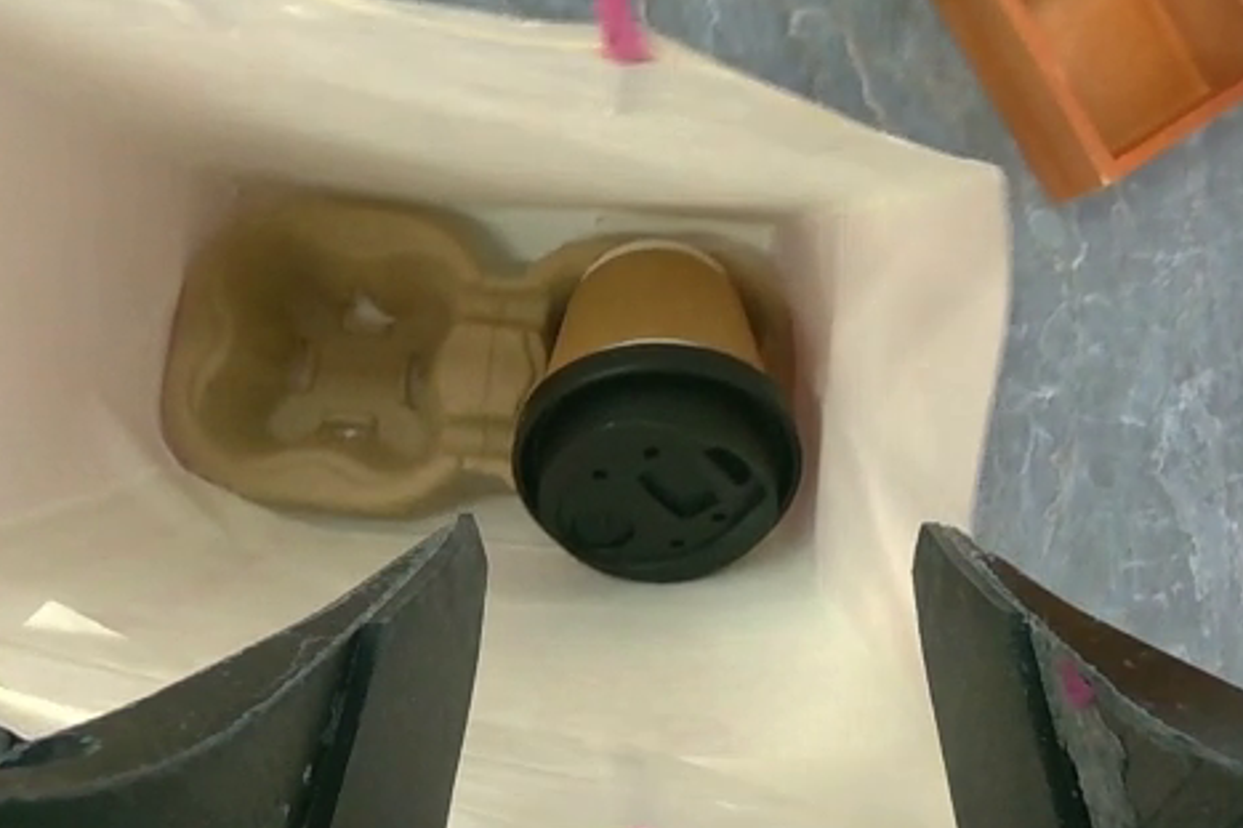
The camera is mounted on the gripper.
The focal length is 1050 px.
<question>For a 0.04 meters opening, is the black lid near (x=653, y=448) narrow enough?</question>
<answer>No.</answer>
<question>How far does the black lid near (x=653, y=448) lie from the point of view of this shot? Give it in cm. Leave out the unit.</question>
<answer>29.6</answer>
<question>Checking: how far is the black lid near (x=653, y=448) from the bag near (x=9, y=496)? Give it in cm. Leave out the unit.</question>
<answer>15.9</answer>
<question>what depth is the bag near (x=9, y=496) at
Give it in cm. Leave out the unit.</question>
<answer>24.4</answer>
